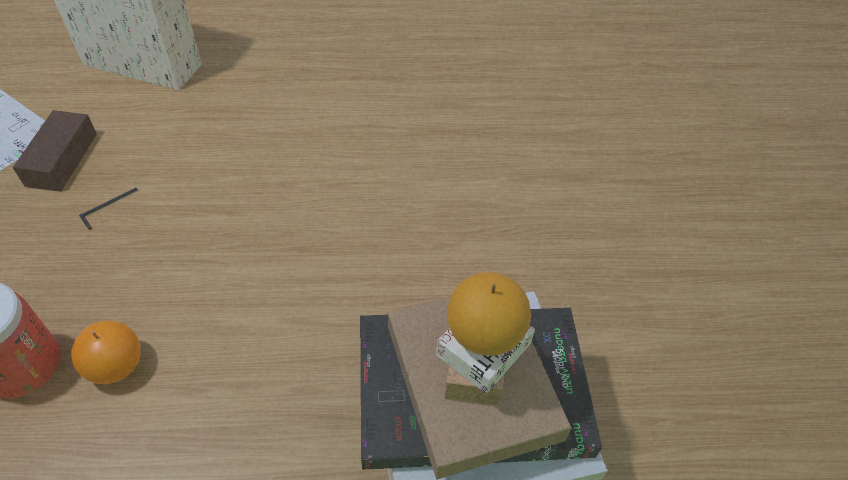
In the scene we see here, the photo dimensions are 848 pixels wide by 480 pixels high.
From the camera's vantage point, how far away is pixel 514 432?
56.3 centimetres

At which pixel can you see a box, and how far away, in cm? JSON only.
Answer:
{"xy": [472, 423], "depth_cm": 56.7}

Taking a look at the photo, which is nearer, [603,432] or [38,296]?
[603,432]

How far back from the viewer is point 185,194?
86.6cm

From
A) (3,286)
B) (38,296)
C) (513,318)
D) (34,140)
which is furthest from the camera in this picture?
(34,140)

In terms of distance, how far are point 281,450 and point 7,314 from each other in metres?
0.280

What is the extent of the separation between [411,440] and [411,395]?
0.122 feet

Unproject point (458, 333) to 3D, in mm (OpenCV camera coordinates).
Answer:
(25, 69, 514)

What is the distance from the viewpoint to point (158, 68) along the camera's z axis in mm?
961

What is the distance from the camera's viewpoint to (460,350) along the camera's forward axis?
0.544m

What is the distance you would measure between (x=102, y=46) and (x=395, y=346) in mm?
649

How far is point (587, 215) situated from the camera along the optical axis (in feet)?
2.834

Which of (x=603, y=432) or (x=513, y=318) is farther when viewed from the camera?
(x=603, y=432)

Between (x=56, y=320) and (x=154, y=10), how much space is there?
0.403 metres

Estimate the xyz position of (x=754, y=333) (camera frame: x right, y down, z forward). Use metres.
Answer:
(0.364, 0.103, 0.767)

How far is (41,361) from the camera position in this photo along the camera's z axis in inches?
26.96

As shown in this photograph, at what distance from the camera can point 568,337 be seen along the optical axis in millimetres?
652

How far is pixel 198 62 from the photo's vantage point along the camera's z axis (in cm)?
101.0
